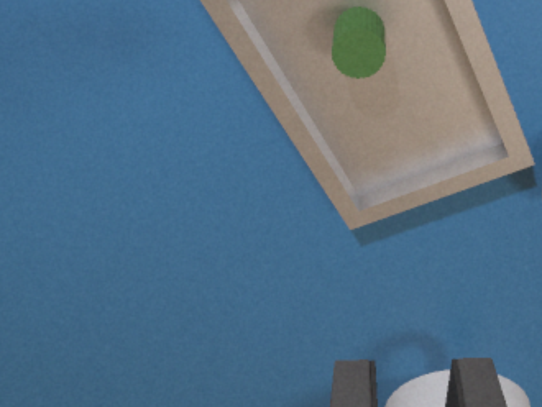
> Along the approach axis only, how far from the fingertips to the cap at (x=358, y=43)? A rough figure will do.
around 13 cm
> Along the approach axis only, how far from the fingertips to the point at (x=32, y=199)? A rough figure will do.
around 15 cm
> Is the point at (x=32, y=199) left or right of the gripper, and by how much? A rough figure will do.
14 cm left
